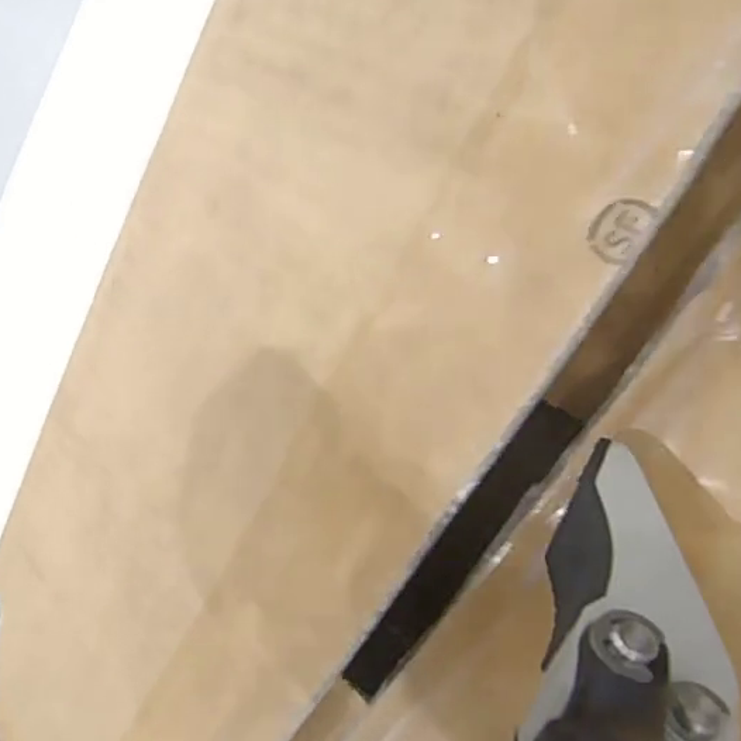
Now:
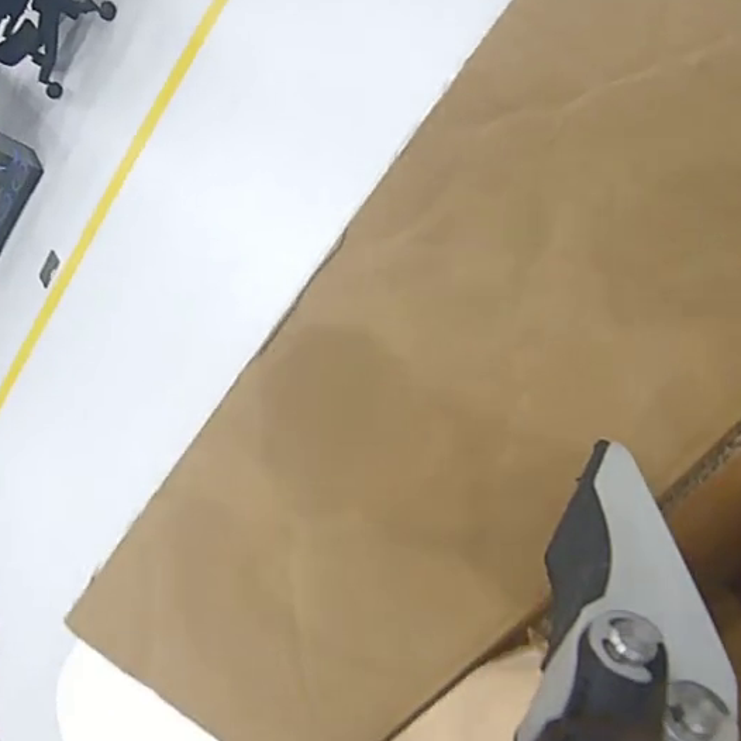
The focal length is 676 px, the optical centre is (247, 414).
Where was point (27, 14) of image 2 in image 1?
out of view
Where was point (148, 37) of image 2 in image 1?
out of view
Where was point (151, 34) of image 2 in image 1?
out of view
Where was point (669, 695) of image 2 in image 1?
on the gripper
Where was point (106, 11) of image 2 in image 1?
out of view
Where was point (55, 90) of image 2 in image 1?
out of view
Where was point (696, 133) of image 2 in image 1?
out of view
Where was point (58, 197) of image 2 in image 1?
out of view
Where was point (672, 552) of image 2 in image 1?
on the gripper
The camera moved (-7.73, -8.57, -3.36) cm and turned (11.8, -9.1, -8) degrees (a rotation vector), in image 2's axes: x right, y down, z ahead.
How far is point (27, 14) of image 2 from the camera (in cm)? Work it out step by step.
In image 1: out of view, so can't triangulate
Depth ≈ 270.2 cm
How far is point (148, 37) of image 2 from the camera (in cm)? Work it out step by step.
In image 1: out of view, so can't triangulate
Depth ≈ 225.1 cm
